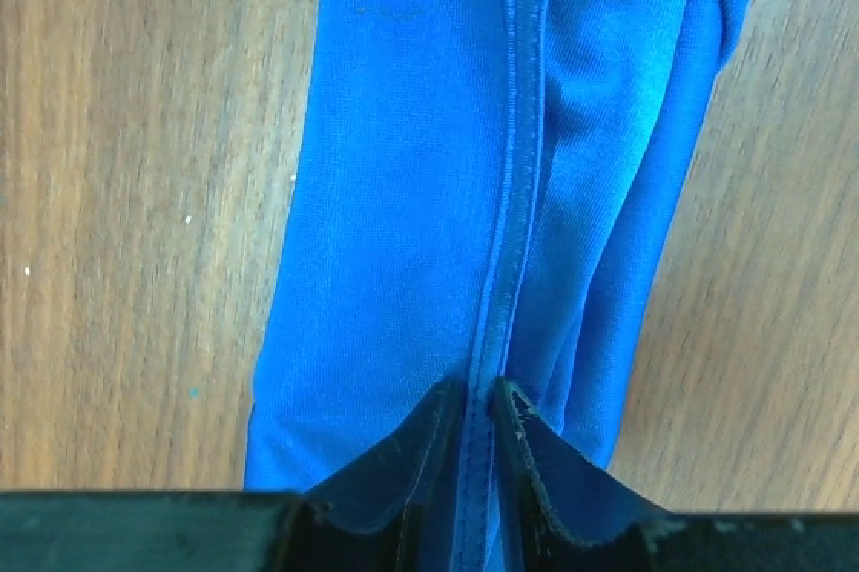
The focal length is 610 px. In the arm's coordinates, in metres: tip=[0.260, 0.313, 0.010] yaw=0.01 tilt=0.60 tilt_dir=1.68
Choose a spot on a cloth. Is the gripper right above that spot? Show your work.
Cloth: pixel (505, 109)
Spot straight below the gripper: (472, 390)
Error right in the image ~ 0.008 m
Error up in the image ~ 0.065 m
Image right, in the arm's axes = (cos(yaw), sin(yaw)) = (cos(0.01), sin(0.01)) = (1.000, 0.010)
Image up, in the arm's axes = (-sin(yaw), cos(yaw)) = (-0.010, 1.000)
Move = error right * image right + error up * image up = 0.008 * (1.000, 0.010) + 0.065 * (-0.010, 1.000) = (0.007, 0.065) m
Target = tip + move = (0.260, 0.313) + (0.007, 0.065) = (0.267, 0.378) m
Distance to move = sqrt(0.007**2 + 0.065**2) = 0.065 m
Lined up (within 0.02 m)? 0.065 >= 0.02, so no
